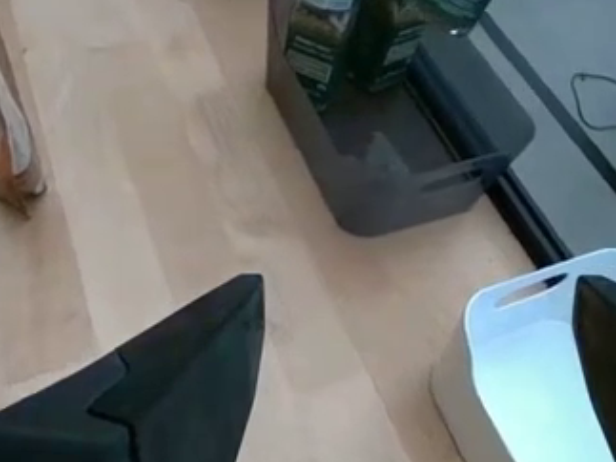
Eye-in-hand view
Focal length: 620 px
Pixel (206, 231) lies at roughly 41.7 cm from the camera.
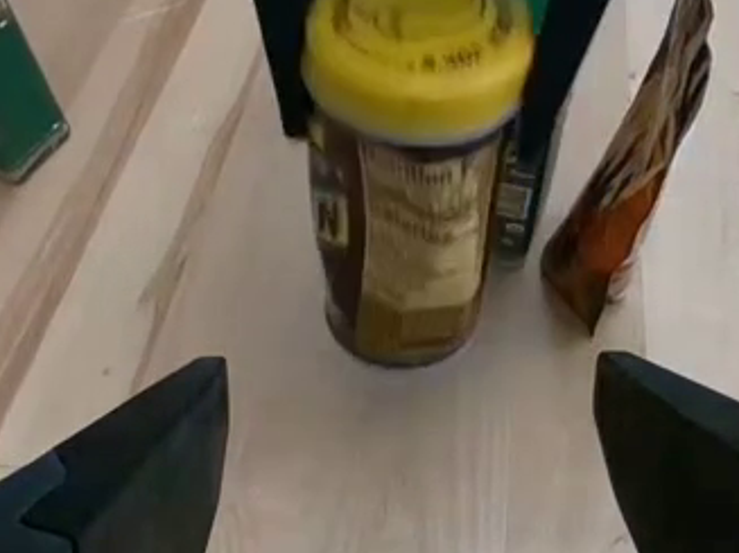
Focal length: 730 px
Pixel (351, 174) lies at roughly 16.5 cm from the camera.
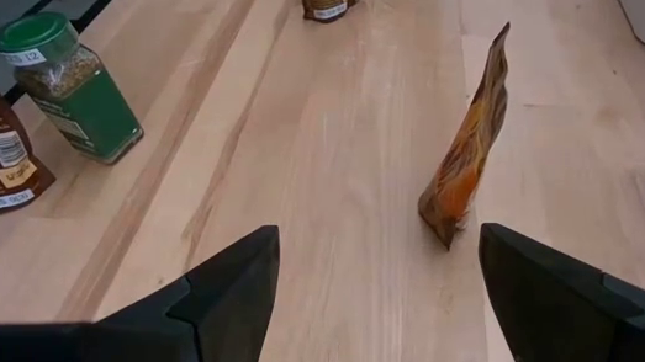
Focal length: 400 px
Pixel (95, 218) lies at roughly 29.5 cm from the camera.
